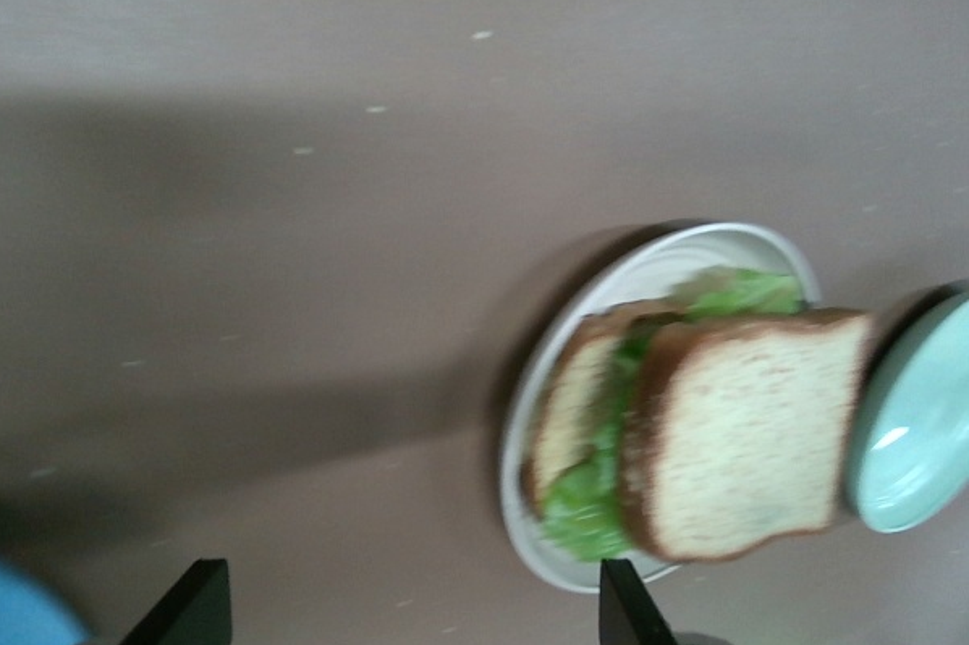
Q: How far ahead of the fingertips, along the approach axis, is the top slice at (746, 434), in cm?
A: 9.8 cm
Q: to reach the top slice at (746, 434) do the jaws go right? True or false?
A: true
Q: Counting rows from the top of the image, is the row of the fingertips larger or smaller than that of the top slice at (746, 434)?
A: larger
